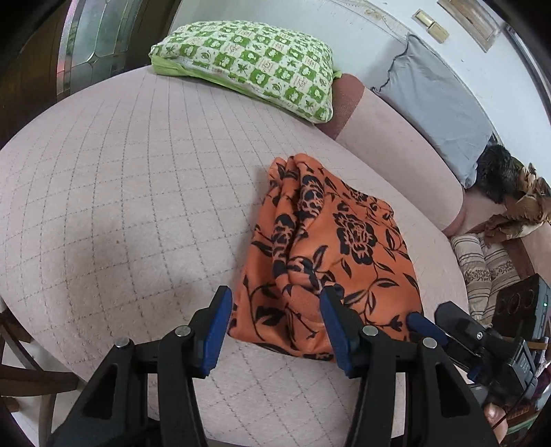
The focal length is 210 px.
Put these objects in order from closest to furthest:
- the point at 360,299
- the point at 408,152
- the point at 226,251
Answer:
the point at 360,299 → the point at 226,251 → the point at 408,152

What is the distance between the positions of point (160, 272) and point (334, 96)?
675 mm

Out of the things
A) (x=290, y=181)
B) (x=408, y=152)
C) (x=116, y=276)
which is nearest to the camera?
(x=116, y=276)

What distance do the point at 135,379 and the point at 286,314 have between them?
118 millimetres

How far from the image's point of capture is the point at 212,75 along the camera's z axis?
0.369 metres

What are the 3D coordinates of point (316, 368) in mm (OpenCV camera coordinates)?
(42, 136, 180)

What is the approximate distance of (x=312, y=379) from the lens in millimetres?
172

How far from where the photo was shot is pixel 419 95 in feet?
1.721

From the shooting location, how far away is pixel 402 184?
0.643 m

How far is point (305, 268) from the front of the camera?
0.158 m

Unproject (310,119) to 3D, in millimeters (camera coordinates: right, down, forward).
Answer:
(95, -303, 495)

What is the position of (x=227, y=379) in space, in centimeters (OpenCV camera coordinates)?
(-3.9, 11.9, 14.0)

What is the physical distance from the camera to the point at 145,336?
0.119 metres

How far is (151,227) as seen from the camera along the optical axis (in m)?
0.170

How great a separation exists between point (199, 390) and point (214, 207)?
180 millimetres

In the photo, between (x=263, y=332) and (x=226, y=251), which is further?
(x=226, y=251)

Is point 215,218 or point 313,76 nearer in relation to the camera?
point 215,218

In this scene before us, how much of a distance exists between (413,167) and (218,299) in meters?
0.772

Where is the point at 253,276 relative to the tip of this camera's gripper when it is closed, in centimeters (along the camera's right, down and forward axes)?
(-1.7, -0.1, 3.7)

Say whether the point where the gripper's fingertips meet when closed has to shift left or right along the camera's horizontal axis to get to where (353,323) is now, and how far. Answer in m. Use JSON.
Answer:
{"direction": "right", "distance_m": 0.035}

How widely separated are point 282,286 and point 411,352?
0.105 metres

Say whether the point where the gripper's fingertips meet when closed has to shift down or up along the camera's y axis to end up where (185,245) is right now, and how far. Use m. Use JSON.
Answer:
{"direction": "up", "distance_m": 0.025}

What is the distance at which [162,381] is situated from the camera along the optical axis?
4.8cm

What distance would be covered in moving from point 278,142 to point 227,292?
0.344 metres

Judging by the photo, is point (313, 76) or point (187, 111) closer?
point (187, 111)

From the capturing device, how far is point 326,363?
7.36 inches

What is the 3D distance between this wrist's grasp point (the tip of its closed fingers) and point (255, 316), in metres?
0.035
